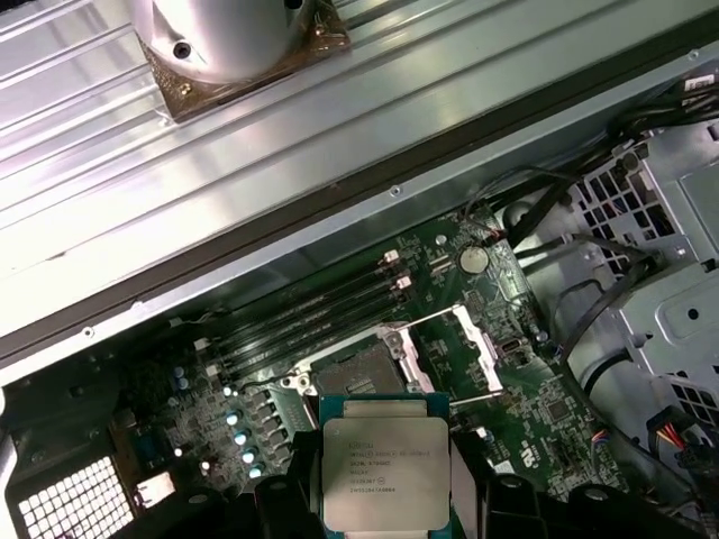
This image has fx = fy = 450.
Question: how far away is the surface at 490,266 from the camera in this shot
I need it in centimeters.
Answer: About 33 centimeters

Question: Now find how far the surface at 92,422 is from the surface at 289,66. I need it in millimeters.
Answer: About 293 millimeters

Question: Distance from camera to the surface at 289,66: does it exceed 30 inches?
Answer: No

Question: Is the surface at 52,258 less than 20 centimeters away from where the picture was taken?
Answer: No

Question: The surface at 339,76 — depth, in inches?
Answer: About 14 inches

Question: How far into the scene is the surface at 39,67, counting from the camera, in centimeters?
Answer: About 38 centimeters

